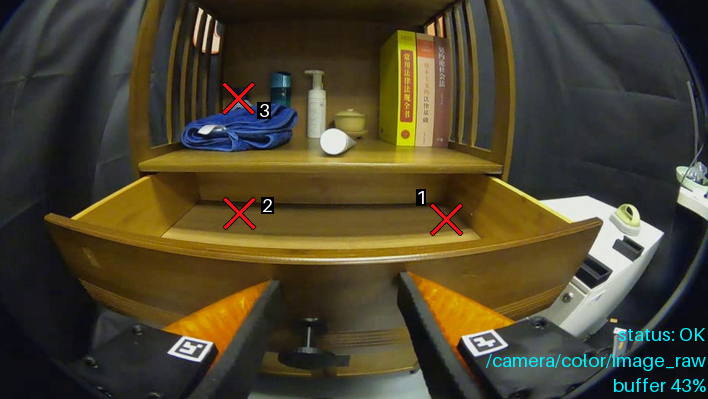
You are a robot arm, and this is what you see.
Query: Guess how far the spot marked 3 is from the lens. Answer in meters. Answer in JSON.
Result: {"estimate_m": 0.549}
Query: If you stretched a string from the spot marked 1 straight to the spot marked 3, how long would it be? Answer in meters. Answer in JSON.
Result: {"estimate_m": 0.560}
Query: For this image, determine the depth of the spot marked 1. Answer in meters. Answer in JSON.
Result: {"estimate_m": 0.451}
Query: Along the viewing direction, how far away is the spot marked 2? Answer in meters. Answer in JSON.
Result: {"estimate_m": 0.440}
